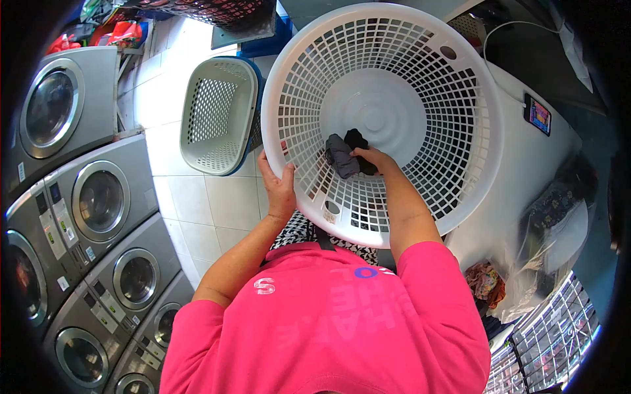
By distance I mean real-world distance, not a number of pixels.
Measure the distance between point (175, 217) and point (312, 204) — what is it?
5.597 feet

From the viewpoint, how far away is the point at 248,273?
32.5cm

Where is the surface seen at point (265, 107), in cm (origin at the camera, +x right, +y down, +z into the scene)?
(-8.2, -15.7, 29.6)

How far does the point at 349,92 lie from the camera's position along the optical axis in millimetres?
529

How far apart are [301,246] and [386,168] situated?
254 millimetres

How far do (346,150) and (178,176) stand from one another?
56.66 inches

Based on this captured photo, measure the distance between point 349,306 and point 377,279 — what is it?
5.3cm

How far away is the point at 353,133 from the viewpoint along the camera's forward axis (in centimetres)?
56.4

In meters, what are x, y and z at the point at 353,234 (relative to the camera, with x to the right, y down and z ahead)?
(0.071, 0.060, 0.381)

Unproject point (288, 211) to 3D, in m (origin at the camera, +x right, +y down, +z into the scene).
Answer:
(-0.048, 0.014, 0.350)

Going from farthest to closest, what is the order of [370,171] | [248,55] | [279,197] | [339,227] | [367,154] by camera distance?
1. [248,55]
2. [370,171]
3. [367,154]
4. [339,227]
5. [279,197]

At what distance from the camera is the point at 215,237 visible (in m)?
1.548

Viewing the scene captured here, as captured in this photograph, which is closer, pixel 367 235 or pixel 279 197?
pixel 279 197

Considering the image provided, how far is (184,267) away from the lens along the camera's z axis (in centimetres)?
189.5

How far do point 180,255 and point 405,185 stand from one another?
88.53 inches

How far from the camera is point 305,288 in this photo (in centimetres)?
23.5

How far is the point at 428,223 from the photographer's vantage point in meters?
0.279

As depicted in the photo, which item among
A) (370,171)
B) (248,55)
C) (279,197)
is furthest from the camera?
(248,55)

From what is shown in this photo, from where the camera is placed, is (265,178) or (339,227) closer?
(265,178)

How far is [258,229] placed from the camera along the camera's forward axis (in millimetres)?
337

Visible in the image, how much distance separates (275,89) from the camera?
0.290m

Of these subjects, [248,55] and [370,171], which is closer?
[370,171]

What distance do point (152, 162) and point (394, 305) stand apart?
2.021 m
